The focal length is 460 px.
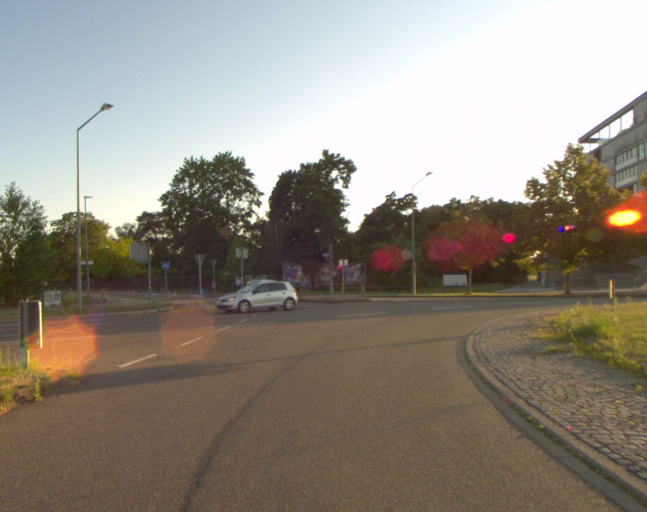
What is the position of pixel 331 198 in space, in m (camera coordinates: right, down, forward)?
(0.31, -6.06, 50.62)

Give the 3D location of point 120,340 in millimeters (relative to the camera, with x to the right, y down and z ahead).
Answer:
(-5791, 2394, 12271)

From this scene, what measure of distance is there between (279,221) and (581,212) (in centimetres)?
2861

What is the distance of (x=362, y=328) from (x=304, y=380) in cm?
768

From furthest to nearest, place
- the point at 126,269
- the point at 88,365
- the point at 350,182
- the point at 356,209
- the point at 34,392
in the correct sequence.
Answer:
the point at 126,269 → the point at 356,209 → the point at 350,182 → the point at 88,365 → the point at 34,392

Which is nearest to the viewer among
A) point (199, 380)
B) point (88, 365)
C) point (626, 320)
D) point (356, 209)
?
point (199, 380)

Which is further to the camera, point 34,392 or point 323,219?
point 323,219

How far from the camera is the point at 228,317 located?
785 inches

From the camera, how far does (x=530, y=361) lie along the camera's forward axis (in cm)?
861

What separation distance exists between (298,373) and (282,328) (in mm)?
7420

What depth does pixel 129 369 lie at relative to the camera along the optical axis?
8301 millimetres

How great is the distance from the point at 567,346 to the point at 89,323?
16287 mm

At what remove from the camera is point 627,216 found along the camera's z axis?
41.1 metres

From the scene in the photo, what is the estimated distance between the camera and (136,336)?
13.2 metres

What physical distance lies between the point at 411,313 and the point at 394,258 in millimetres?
40112

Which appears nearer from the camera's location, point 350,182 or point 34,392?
point 34,392

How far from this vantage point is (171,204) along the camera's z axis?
6663 cm

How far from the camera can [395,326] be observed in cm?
1530

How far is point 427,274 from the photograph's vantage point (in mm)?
68036

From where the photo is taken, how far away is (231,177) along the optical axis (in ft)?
208

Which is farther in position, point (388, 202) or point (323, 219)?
point (388, 202)

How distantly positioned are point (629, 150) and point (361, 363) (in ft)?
303

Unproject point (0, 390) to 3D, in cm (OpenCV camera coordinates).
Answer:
(-454, 188, 579)
